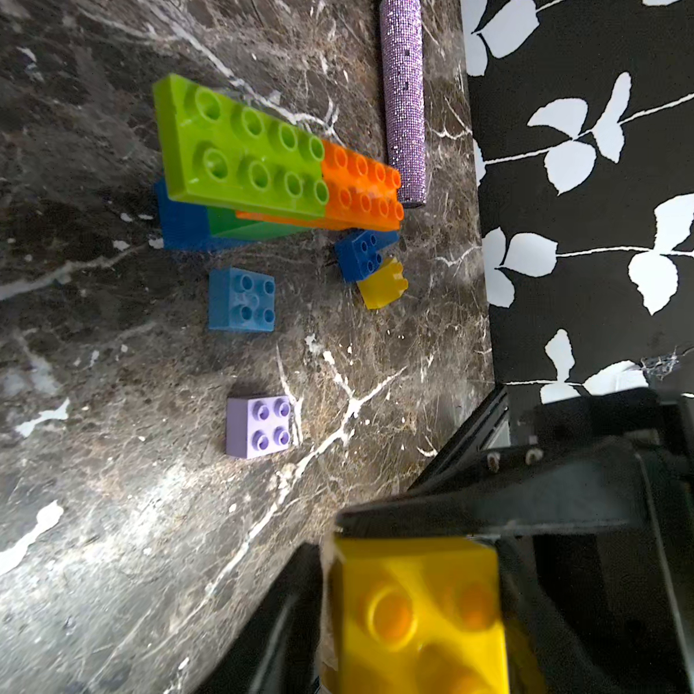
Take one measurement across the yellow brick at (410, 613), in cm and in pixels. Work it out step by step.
Physical size ~ 3.4 cm
Edge pixels: (331, 613), (500, 613)
Size in the image = 500 - 331 = 169 px
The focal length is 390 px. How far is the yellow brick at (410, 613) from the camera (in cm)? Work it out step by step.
Depth = focal length * physical size / size in the image = 390 * 3.4 / 169 = 7.8 cm
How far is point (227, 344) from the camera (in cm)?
23.4
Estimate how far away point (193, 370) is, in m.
0.215
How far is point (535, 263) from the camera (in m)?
0.714
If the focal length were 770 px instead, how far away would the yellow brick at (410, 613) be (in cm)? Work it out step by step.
Depth = focal length * physical size / size in the image = 770 * 3.4 / 169 = 15.5 cm
